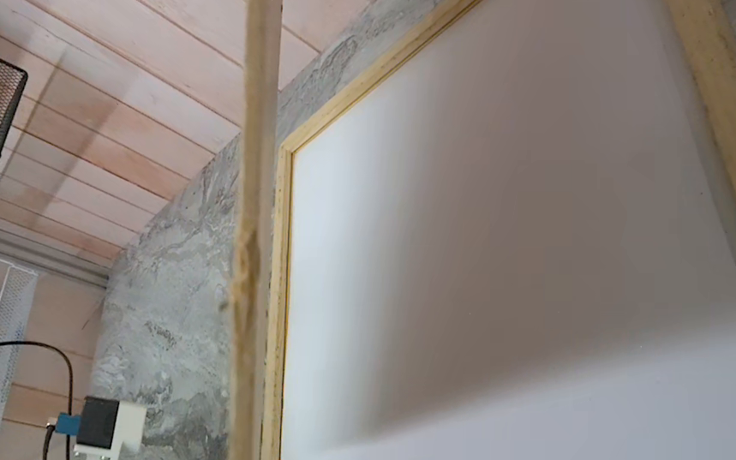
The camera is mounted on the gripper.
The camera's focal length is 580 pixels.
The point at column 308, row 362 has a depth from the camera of 46 centimeters.
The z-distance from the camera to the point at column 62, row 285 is 94 centimeters.
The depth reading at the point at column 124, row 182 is 79 centimeters.
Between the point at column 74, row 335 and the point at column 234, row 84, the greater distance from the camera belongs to the point at column 74, row 335.
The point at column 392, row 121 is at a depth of 48 centimeters.
